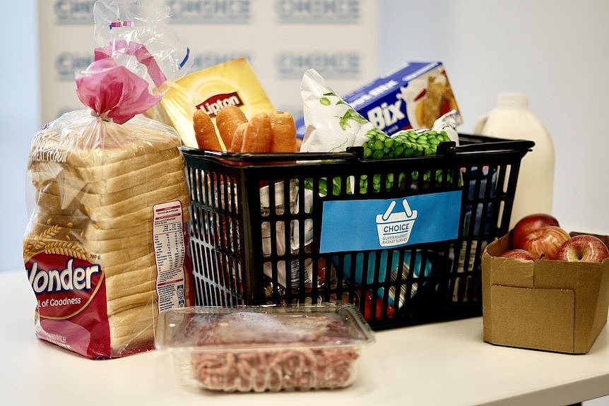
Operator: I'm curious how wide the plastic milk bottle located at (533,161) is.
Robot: 10.2 cm
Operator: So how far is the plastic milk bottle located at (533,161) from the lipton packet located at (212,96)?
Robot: 41.9 cm
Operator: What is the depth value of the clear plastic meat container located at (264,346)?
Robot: 97.2 cm
